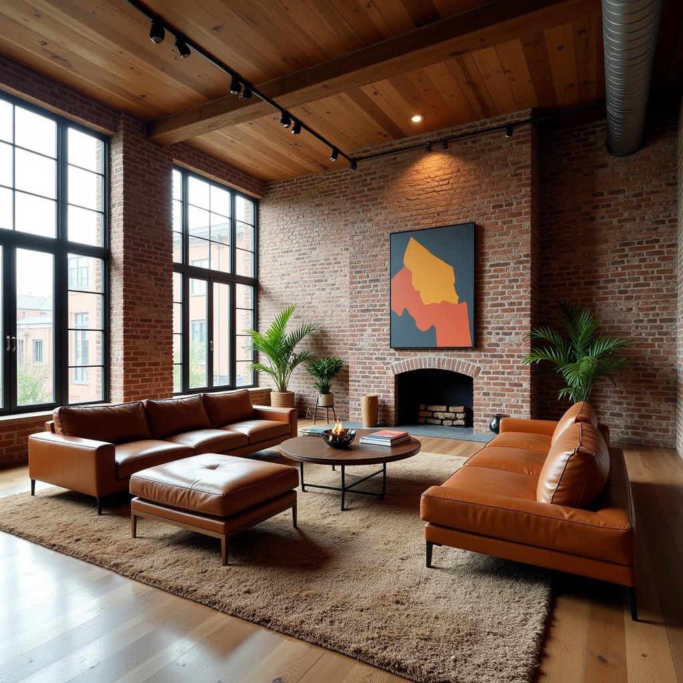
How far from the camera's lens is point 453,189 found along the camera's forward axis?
6121 millimetres

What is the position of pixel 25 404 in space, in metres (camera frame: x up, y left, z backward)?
(-0.65, 3.27, -5.02)

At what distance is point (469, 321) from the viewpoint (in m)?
6.00

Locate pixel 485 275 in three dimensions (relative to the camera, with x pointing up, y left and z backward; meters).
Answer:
(0.81, -1.77, -5.95)

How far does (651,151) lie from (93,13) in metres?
5.74

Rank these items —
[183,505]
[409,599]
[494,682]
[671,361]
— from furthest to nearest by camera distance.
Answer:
[671,361]
[183,505]
[409,599]
[494,682]

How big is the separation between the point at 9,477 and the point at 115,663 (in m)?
3.22

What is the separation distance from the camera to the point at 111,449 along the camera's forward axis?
342 centimetres

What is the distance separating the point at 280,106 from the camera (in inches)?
199

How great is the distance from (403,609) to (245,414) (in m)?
3.36

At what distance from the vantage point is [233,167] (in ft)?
24.8

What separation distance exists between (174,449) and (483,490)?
2.46 metres

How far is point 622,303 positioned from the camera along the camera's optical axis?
5676 mm

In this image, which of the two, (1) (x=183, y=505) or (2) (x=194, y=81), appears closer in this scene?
(1) (x=183, y=505)

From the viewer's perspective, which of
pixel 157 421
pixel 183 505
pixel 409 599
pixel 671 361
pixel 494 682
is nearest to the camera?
pixel 494 682

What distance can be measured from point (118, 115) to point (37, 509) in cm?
447

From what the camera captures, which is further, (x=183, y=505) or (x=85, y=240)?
(x=85, y=240)

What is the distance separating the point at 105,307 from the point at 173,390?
137 cm

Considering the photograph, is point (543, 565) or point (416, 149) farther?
point (416, 149)

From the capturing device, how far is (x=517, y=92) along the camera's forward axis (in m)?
5.22

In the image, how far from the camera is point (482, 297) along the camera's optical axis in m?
5.97

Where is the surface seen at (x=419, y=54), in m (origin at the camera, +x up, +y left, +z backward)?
(2.47, -0.68, -4.18)

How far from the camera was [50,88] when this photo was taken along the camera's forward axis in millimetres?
5031
